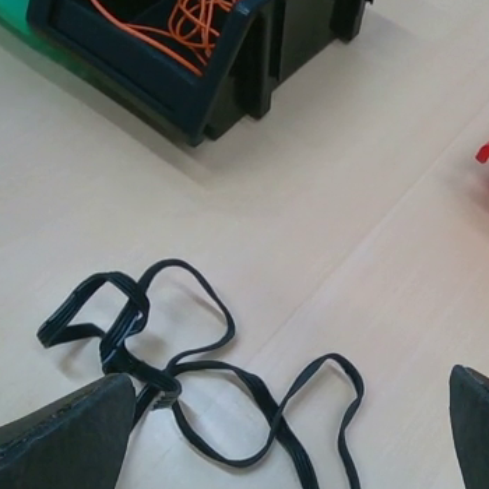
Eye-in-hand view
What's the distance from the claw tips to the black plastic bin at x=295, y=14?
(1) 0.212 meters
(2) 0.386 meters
(1)
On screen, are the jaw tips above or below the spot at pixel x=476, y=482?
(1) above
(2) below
(1)
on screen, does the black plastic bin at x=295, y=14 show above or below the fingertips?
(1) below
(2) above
(2)
